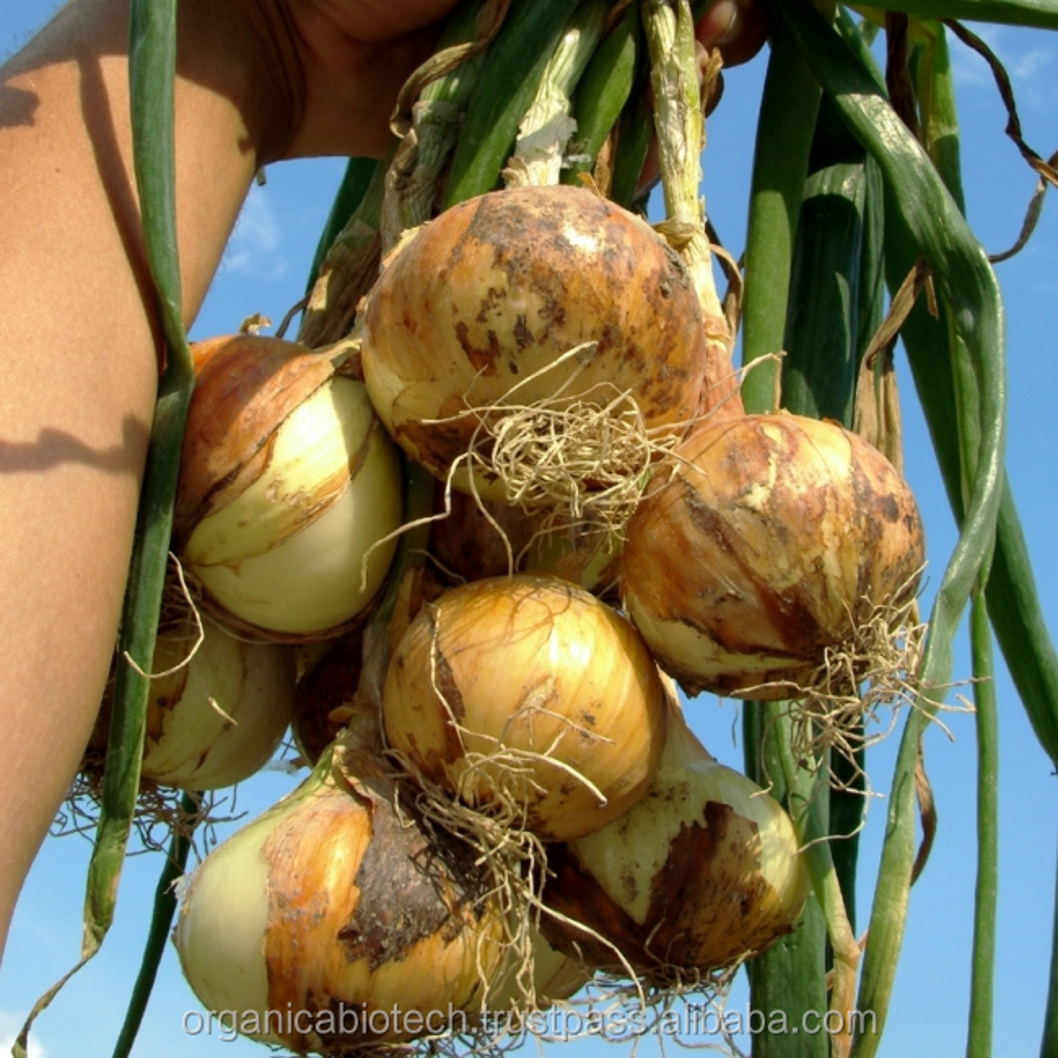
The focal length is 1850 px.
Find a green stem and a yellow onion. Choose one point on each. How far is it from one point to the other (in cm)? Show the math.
Green stem: at (775, 209), depth ≈ 53.2 cm
Yellow onion: at (528, 319), depth ≈ 42.8 cm
Gap across the image ≈ 8.4 cm
Depth gap = 53.2 - 42.8 = 10.4 cm
Straight-line distance = sqrt(gap across the image^2 + depth gap^2) = sqrt(8.4^2 + 10.4^2) = 13.4 cm
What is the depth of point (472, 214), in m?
0.441
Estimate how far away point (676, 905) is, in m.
0.462
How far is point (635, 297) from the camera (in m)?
0.433
